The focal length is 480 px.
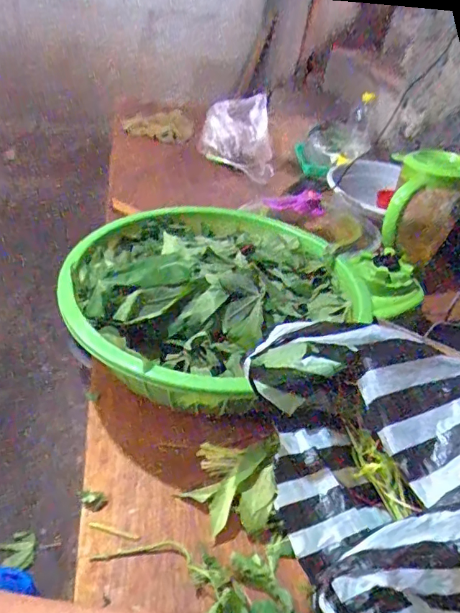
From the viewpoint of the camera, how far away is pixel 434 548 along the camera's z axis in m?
0.391

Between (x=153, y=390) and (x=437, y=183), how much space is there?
0.645 m

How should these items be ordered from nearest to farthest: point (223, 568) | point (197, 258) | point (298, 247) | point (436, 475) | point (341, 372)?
point (436, 475), point (223, 568), point (341, 372), point (197, 258), point (298, 247)

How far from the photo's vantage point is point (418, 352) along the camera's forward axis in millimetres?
505

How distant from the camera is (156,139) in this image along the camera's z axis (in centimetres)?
141.6

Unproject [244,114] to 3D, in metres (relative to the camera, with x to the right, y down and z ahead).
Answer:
(0.043, -0.565, 1.407)

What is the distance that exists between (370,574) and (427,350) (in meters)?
0.232

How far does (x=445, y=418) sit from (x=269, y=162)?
3.602ft

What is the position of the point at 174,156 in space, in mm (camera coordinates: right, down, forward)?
(-161, -433, 1381)

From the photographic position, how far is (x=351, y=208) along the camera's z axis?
1.100m

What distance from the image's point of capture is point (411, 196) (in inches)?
33.94

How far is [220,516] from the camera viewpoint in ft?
1.788

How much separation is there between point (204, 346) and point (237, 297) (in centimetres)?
7.6

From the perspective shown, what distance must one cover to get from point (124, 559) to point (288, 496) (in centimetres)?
19.2

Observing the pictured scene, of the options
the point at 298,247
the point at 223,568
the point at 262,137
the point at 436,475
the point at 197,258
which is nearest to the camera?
the point at 436,475

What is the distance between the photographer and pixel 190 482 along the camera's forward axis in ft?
1.969

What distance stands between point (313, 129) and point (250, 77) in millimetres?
1150

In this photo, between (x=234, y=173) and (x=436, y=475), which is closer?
(x=436, y=475)

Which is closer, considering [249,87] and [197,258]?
[197,258]

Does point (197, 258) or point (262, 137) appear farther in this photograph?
point (262, 137)

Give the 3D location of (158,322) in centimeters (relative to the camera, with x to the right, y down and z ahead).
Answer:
(-9.2, 2.1, 60.9)

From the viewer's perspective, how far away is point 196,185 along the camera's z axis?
1418 millimetres

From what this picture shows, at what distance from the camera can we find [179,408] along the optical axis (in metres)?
0.558
